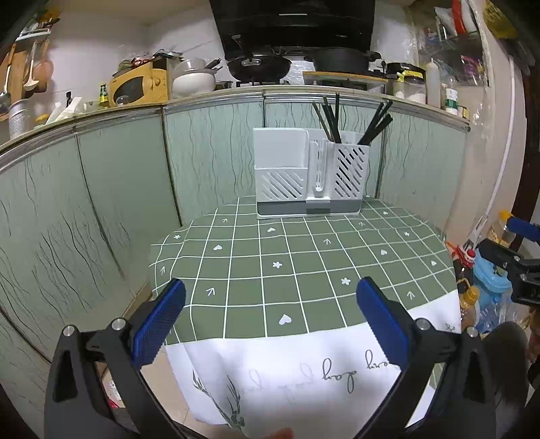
estimated depth of the white utensil holder at (x=308, y=176): 40.7 cm
sensor-to-point at (x=410, y=130) distance: 58.9 cm
distance from the table at (x=303, y=263) to the white utensil holder at (x=308, y=176): 18.2 cm
which nearer the table at (x=303, y=263) or the point at (x=333, y=88): the table at (x=303, y=263)
the point at (x=276, y=192) distance from lens: 41.3 cm
the point at (x=206, y=383) observed depth: 16.8 cm
the point at (x=118, y=192) distance from viewpoint: 57.4 cm
